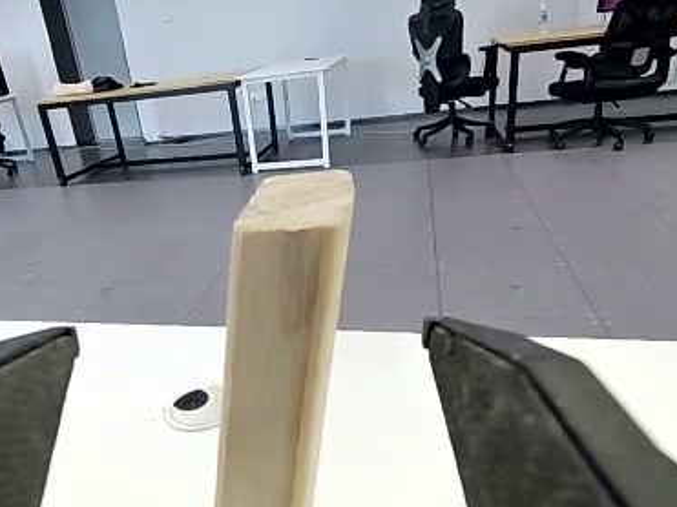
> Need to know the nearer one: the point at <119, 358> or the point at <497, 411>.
the point at <497, 411>
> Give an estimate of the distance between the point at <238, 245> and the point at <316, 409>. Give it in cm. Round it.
about 4 centimetres
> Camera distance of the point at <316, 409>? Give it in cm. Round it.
about 11 centimetres
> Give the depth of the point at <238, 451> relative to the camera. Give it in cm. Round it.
about 11 centimetres
